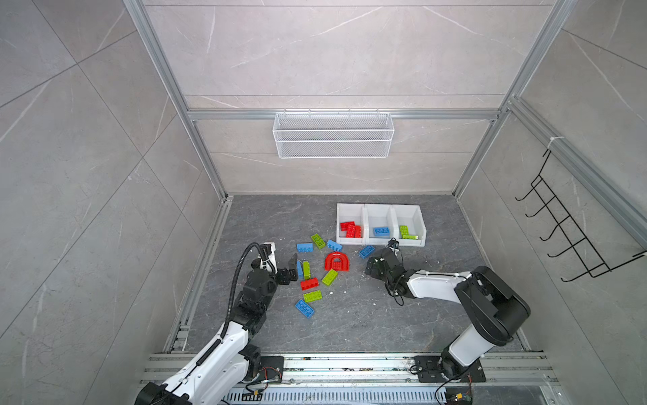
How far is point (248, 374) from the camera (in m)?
0.65
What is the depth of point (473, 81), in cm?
86.8
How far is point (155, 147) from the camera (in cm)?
79.0
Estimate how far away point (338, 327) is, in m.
0.83
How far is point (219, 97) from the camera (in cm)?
90.1
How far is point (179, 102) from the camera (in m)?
0.88
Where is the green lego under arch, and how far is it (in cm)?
(332, 275), 93.7 cm
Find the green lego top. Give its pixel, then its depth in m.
(318, 241), 1.036 m
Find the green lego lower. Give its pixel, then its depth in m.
(311, 296), 0.891 m
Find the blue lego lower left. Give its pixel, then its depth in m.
(307, 311), 0.849 m
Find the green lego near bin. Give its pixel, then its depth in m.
(403, 230), 1.079 m
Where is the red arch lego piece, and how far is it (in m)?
(338, 261), 0.980 m
